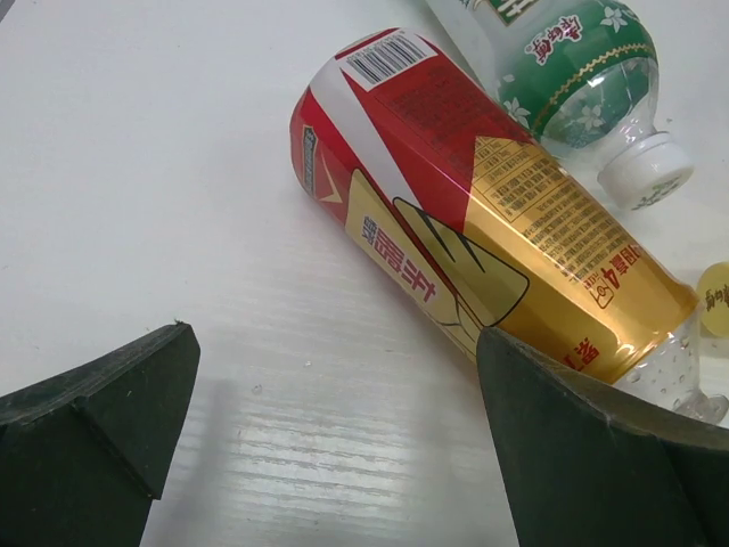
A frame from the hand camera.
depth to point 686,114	26.7 centimetres
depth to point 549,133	21.1 centimetres
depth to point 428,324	20.0 centimetres
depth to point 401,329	19.8 centimetres
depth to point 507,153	15.7 centimetres
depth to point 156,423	11.8 centimetres
